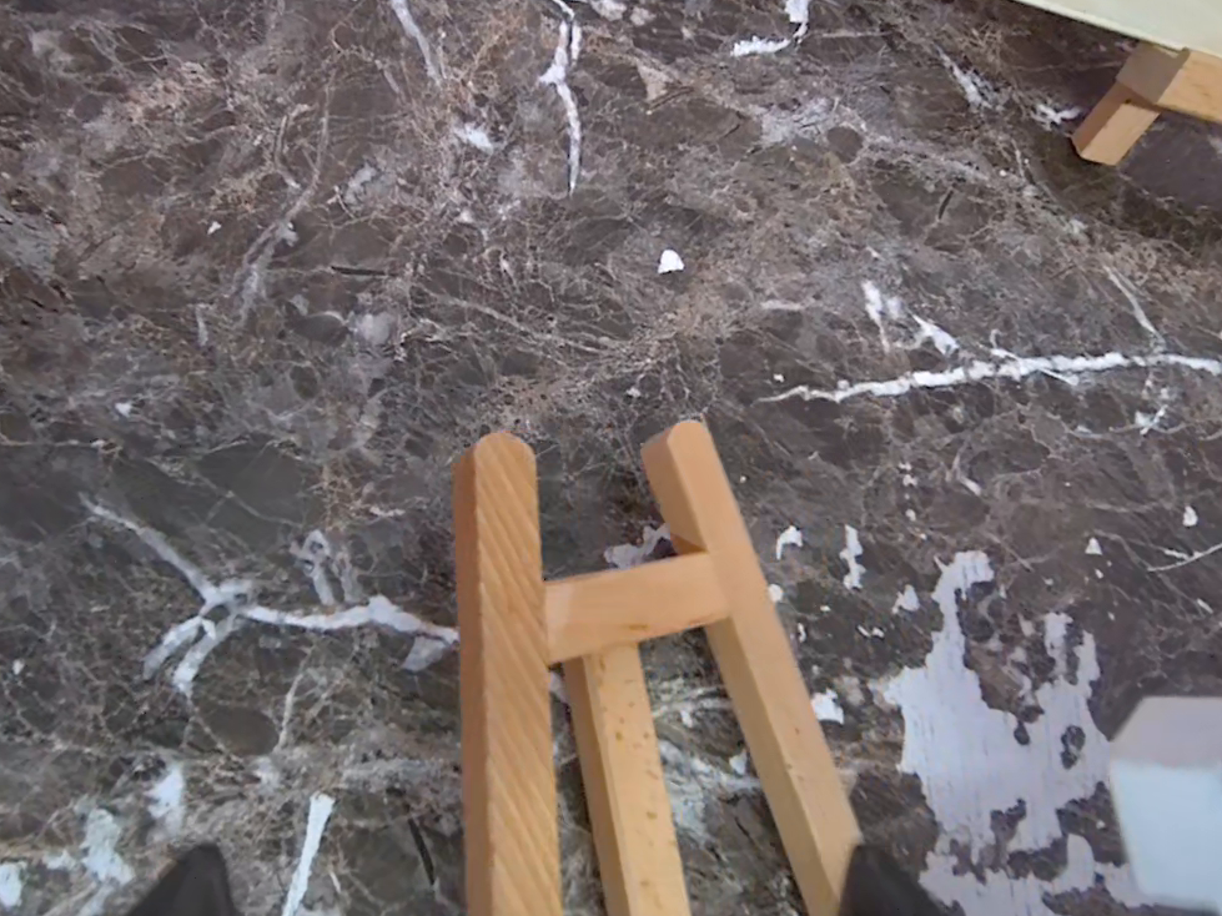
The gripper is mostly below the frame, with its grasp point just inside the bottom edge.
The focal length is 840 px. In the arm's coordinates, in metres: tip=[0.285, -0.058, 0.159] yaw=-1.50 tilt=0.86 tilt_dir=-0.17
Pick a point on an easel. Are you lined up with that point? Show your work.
Easel: at (531, 623)
Going straight down, the gripper lands at: (393, 803)
Gap right in the picture ≈ 0.029 m
Gap up in the picture ≈ 0.042 m
Picture right, in the arm's axes = (cos(yaw), sin(yaw)) = (cos(-1.50), sin(-1.50)) = (0.071, -0.997)
Picture up, in the arm's axes = (-sin(yaw), cos(yaw)) = (0.997, 0.071)
Move = gap right × picture right + gap up × picture up = 0.029 × (0.071, -0.997) + 0.042 × (0.997, 0.071) = (0.044, -0.026) m
New position = tip + move = (0.285, -0.058) + (0.044, -0.026) = (0.329, -0.084) m
Length of the move = √(0.044² + (-0.026)²) = 0.051 m
Lined up (within 0.02 m)? 0.051 ≥ 0.02, so no
